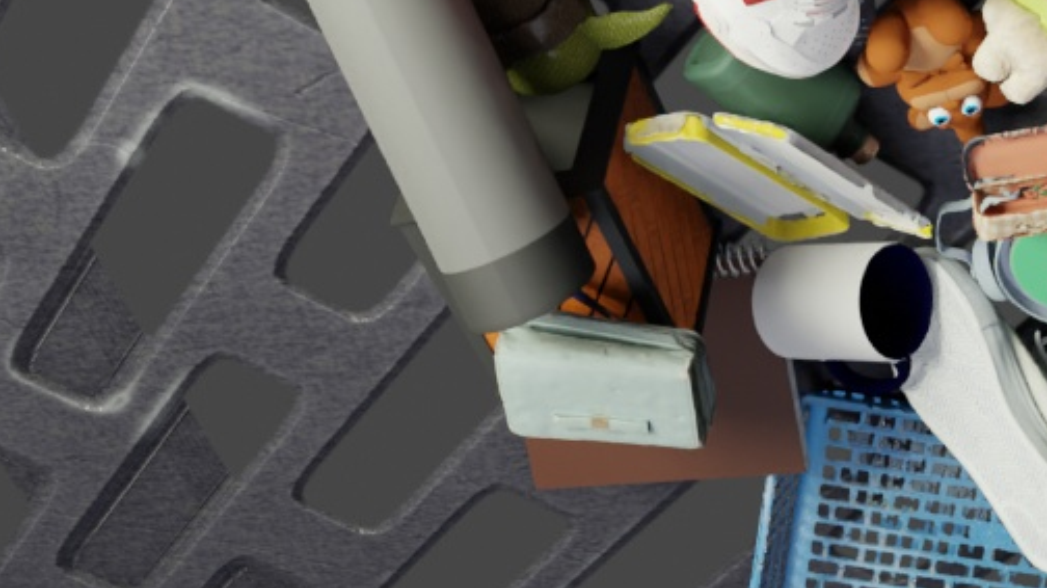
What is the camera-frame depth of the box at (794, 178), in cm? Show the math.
Opposite edges: (625, 131), (929, 237)
Actual size across the view ≈ 20.5 cm
Size in the image = √((929 − 625)² + (237 − 131)²) = 322 px
Focal length ≈ 1910 px
Depth = focal length × actual size ÷ size in the image = 1910 × 20.5 ÷ 322 = 121.6 cm
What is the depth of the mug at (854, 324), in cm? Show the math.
Opposite edges: (751, 316), (933, 316)
Actual size across the view ≈ 12.4 cm
Size in the image = 933 − 751 = 182 px
Depth = focal length × actual size ÷ size in the image = 1910 × 12.4 ÷ 182 = 130.1 cm
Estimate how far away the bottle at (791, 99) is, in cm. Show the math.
Opposite edges: (682, 62), (874, 139)
Actual size across the view ≈ 13.0 cm
Size in the image = √((874 − 682)² + (139 − 62)²) = 207 px
Depth = focal length × actual size ÷ size in the image = 1910 × 13.0 ÷ 207 = 120.0 cm
